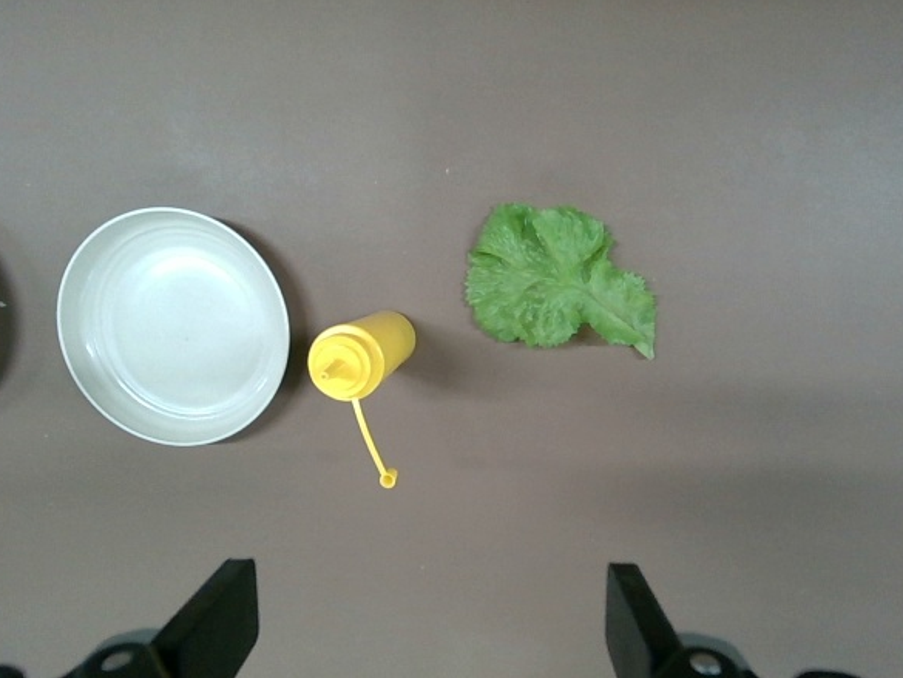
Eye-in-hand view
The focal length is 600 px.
Q1. Before grasping the green lettuce leaf @ (542,278), should you move the gripper right? Write 1 for yes and 0 for no.
A1. 1

Q2. The yellow squeeze bottle @ (354,355): nearer than 10 cm to the end effector's fingertips? Write 1 for yes and 0 for no.
A2. 0

Q3. Quick one: in the hand's frame, is the green lettuce leaf @ (542,278) up or down from the tool line, and how far? I need it in cm.
A3. up by 8.7

